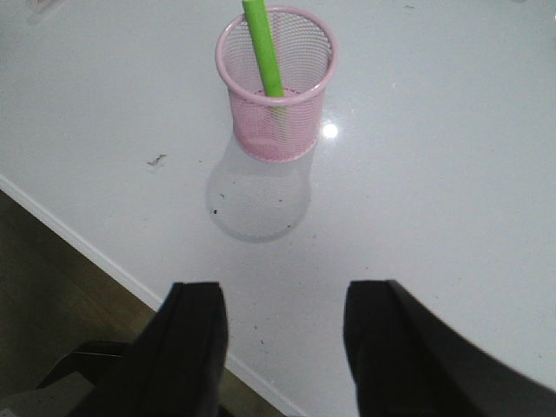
Quick one: depth of the surface at [100, 321], in centimeters?
Depth: 108.7 cm.

The surface at [507, 115] farther than the surface at [292, 37] by, in centimeters?
6.3 cm farther.

Give me the depth of the surface at [81, 64]. Measure in centimeters.
Around 43.5 cm.

Say which is more distant from the camera: the surface at [265, 283] or the surface at [26, 110].
The surface at [26, 110] is the farther one.

If I drew a straight line from the surface at [26, 110] to the surface at [112, 62], how long would it be, in centimeters?
~9.3 cm

